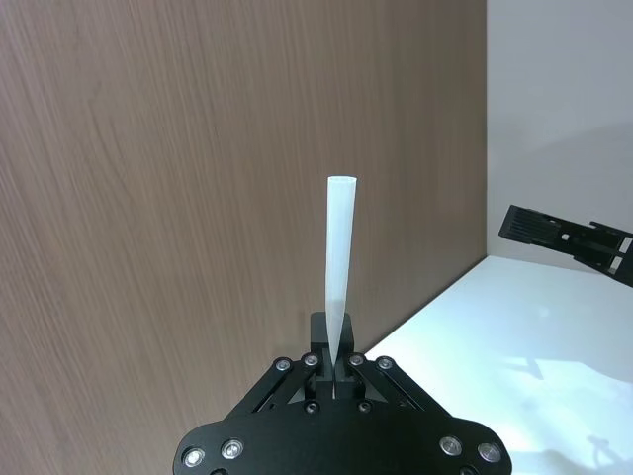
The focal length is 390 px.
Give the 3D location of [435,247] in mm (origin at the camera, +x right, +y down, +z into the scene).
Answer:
(206, 15, 667)

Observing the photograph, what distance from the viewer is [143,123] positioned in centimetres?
31.2

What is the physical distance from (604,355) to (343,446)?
0.526 metres

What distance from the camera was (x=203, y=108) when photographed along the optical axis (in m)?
0.343

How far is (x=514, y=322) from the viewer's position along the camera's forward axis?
0.593m

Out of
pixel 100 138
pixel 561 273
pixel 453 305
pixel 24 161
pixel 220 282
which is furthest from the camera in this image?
pixel 561 273

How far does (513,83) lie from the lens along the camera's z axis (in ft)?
2.151

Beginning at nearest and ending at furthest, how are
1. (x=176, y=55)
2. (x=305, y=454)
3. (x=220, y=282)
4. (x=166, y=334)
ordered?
(x=305, y=454) → (x=176, y=55) → (x=166, y=334) → (x=220, y=282)

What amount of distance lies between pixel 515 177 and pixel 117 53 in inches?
26.28

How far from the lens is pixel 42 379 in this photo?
0.290 m

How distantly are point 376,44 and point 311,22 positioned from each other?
0.109 metres

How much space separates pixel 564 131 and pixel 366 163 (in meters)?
0.373

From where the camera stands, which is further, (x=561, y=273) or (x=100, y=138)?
(x=561, y=273)

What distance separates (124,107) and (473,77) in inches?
22.41

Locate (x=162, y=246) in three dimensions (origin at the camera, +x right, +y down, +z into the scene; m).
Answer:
(-0.133, 0.007, 0.339)

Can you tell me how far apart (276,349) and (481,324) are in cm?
33.5

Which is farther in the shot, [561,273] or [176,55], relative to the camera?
[561,273]

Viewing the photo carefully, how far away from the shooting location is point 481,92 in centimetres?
67.7

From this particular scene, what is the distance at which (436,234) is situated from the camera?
0.662 meters

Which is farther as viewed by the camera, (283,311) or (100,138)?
(283,311)

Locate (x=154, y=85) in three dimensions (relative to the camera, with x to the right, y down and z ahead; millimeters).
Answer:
(-130, -124, 313)

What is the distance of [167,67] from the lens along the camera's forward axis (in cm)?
31.7

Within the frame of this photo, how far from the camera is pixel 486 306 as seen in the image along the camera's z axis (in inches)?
25.40
